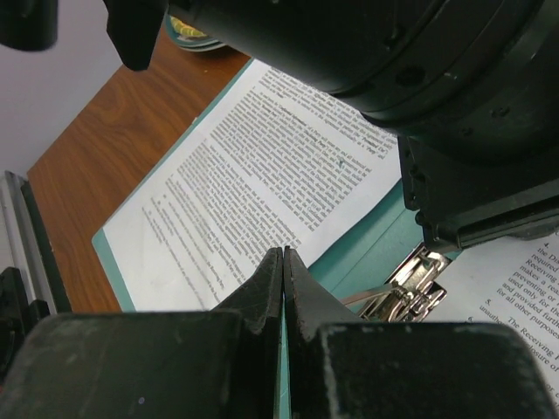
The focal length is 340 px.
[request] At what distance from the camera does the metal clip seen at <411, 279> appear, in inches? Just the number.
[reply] 7.8
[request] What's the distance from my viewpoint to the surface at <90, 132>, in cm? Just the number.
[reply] 44.3
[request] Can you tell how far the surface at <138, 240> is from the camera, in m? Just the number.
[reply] 0.317
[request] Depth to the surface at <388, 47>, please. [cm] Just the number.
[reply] 6.7
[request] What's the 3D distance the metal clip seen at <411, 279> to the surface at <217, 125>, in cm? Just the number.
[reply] 22.7
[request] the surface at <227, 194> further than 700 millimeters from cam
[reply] no
